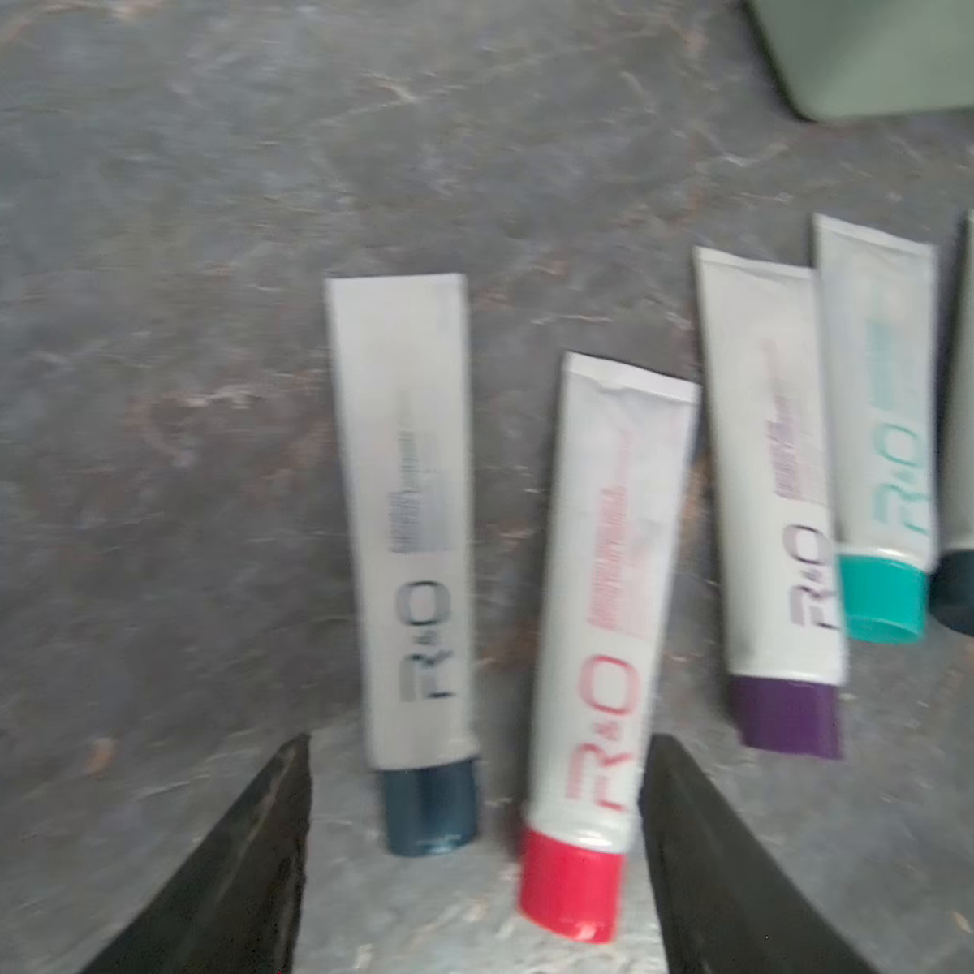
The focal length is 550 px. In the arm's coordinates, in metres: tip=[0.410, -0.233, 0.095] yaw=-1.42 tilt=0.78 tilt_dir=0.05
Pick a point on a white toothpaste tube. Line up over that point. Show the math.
White toothpaste tube: pixel (627, 411)
Where the gripper would land: (447, 742)
Offset right in the picture ~ 0.062 m
Offset up in the picture ~ 0.096 m
Picture right, in the arm's axes = (cos(yaw), sin(yaw)) = (cos(-1.42), sin(-1.42)) = (0.150, -0.989)
Picture up, in the arm's axes = (-sin(yaw), cos(yaw)) = (0.989, 0.150)
Move = offset right * picture right + offset up * picture up = 0.062 * (0.150, -0.989) + 0.096 * (0.989, 0.150) = (0.104, -0.047) m
Target = tip + move = (0.410, -0.233) + (0.104, -0.047) = (0.514, -0.280) m
Distance to move = sqrt(0.104**2 + (-0.047)**2) = 0.114 m
Lined up to begin with (within 0.02 m)? 0.114 >= 0.02, so no
